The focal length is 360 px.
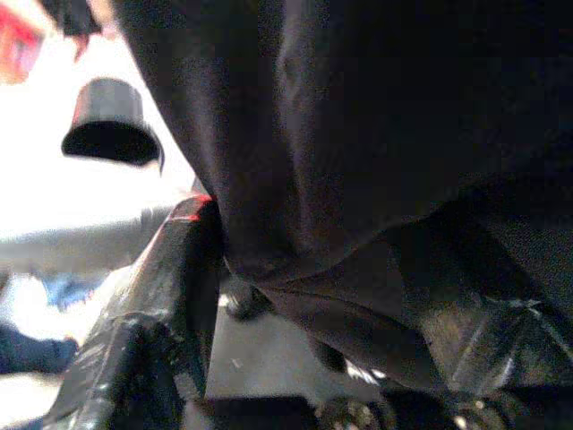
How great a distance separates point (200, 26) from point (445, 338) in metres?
0.07

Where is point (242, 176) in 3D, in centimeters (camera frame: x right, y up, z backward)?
(-0.9, 0.7, -7.1)

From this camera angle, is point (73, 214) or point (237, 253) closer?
point (237, 253)

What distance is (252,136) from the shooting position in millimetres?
67

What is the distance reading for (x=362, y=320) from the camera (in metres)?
0.12

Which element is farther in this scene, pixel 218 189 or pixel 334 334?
pixel 334 334

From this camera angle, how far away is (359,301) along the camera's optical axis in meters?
0.11

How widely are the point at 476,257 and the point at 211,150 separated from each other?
5.5 cm

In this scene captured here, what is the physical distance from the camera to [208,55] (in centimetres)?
6.3

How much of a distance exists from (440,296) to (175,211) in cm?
5.8

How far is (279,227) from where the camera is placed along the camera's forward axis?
0.256ft

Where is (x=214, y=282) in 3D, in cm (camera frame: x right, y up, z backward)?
(-1.6, -1.5, -7.7)

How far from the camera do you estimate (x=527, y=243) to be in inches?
2.90

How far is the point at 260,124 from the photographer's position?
65 millimetres

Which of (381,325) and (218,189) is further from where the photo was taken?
(381,325)

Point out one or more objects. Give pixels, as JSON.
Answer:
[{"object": "black garment", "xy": [376, 135]}]

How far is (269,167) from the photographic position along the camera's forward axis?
0.224 ft
